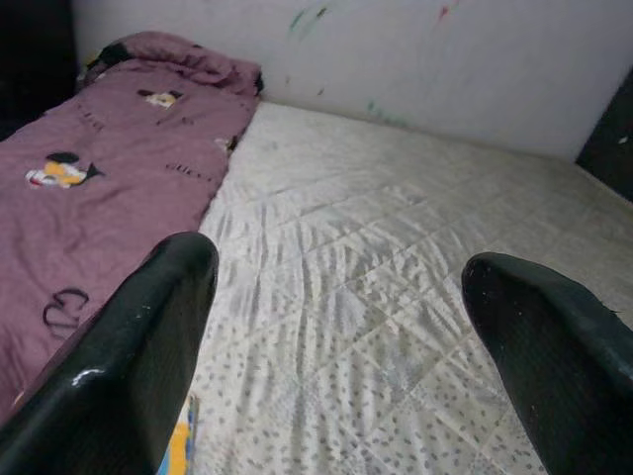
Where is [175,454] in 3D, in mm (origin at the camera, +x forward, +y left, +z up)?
(371, 132, -200)

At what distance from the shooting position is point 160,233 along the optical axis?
23.94 inches

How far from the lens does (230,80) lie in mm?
1185

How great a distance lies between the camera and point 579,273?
0.828 meters

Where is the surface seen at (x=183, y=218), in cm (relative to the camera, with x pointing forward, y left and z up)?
(66.2, 22.2, 3.4)

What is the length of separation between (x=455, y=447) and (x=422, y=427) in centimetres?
3.9

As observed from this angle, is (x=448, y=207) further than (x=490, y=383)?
Yes

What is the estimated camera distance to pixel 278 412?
43.5 cm

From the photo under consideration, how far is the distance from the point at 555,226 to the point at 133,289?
1.127m

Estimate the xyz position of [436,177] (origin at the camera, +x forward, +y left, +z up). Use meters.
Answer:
(1.089, -0.322, 0.166)

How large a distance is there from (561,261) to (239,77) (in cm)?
97.5

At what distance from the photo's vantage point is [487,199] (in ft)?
3.422

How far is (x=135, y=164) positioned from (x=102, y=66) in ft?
1.933

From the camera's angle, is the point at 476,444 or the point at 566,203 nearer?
the point at 476,444

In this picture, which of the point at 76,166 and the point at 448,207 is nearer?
the point at 76,166

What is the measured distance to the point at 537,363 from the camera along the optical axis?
0.242 ft

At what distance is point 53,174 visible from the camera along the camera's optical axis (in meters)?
0.689

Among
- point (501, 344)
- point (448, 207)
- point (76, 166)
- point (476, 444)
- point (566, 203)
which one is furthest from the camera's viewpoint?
point (566, 203)

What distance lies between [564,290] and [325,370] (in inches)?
17.57

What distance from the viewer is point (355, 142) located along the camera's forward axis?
46.27 inches

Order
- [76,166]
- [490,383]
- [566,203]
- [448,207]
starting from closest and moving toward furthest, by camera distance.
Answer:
1. [490,383]
2. [76,166]
3. [448,207]
4. [566,203]

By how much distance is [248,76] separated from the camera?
118.5cm

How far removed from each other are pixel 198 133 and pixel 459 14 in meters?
0.893
